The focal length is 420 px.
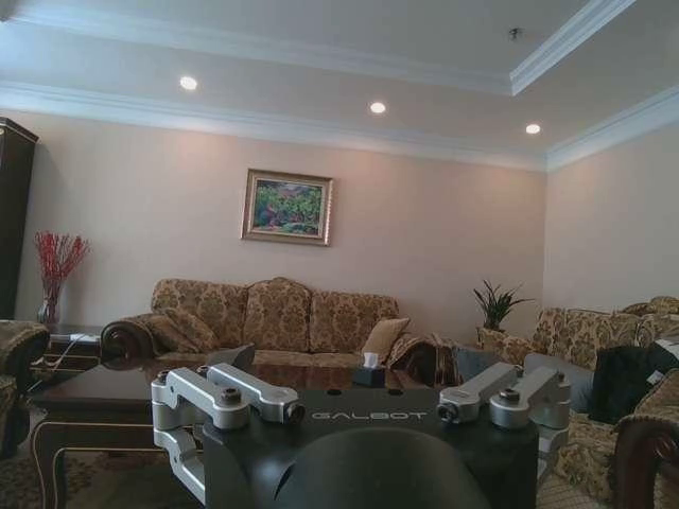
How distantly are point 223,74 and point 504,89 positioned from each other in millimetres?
2134

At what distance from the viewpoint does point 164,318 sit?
2876mm

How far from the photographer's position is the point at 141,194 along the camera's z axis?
3641 millimetres

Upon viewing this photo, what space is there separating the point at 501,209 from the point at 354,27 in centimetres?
236.6

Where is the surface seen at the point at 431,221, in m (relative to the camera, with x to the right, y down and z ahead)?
(0.933, -0.351, 4.016)

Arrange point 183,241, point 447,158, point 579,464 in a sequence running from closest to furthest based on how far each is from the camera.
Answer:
point 579,464 → point 183,241 → point 447,158

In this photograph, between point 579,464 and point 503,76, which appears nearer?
point 579,464

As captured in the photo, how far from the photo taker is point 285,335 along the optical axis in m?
3.406

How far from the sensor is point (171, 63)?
3025 millimetres

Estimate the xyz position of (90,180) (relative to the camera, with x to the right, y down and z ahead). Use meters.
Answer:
(-2.118, -0.667, 3.581)

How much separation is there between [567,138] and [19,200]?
483.7 cm

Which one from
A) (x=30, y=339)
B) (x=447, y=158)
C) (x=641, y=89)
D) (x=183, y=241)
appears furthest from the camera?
(x=447, y=158)

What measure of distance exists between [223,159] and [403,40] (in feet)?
6.143

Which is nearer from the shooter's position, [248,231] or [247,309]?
[247,309]

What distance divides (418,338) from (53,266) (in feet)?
9.588

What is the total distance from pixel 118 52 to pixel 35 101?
3.940 feet

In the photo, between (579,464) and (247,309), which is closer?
(579,464)

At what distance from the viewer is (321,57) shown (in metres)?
2.914

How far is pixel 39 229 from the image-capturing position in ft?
11.445

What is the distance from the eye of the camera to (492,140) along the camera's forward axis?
408.0 centimetres

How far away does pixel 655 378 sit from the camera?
5.183 ft

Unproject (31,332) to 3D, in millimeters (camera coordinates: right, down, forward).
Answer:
(-1578, 391, 2141)

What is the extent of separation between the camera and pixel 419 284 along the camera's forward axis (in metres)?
3.947
